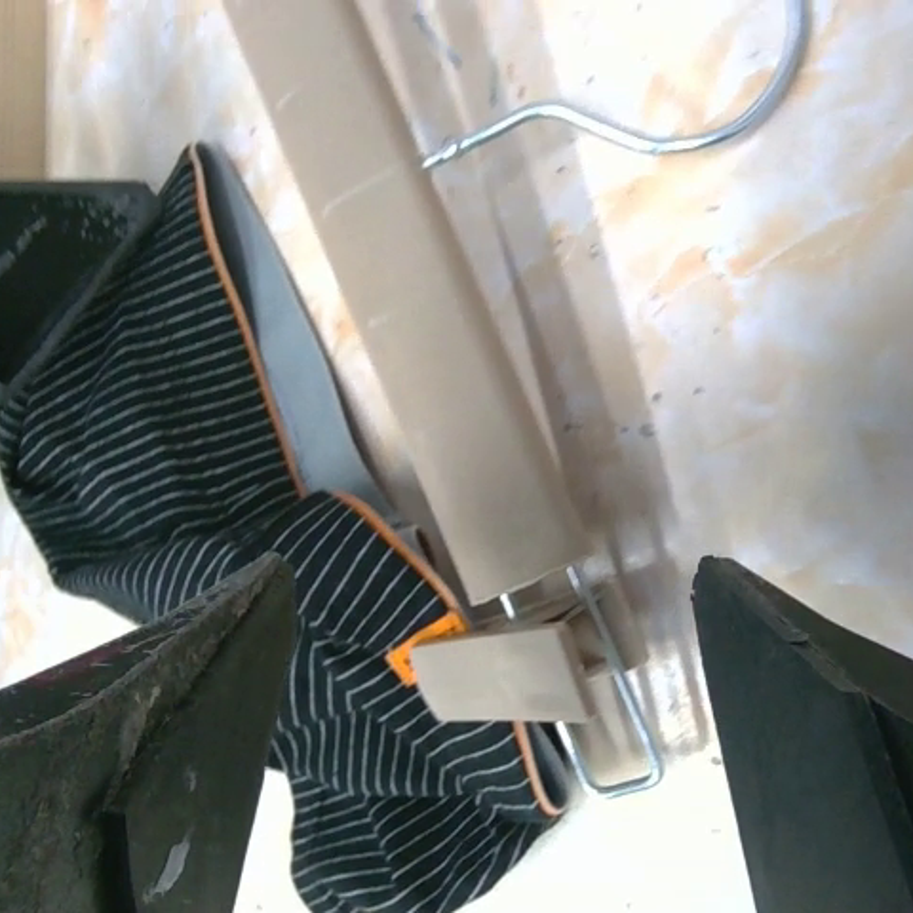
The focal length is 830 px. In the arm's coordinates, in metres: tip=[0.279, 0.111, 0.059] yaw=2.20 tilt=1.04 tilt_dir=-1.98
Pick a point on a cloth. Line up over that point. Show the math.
Cloth: pixel (156, 493)
Where the gripper would land: (644, 548)
Offset right in the image ~ -0.155 m
Offset up in the image ~ 0.006 m
Image right, in the arm's axes = (cos(yaw), sin(yaw)) = (cos(2.20), sin(2.20)) = (-0.589, 0.808)
Image up, in the arm's axes = (-sin(yaw), cos(yaw)) = (-0.808, -0.589)
Move = offset right * image right + offset up * image up = -0.155 * (-0.589, 0.808) + 0.006 * (-0.808, -0.589) = (0.086, -0.129) m
New position = tip + move = (0.279, 0.111) + (0.086, -0.129) = (0.365, -0.018) m
Distance to move = sqrt(0.086**2 + (-0.129)**2) = 0.155 m
Lined up already (within 0.02 m)? 0.155 >= 0.02, so no
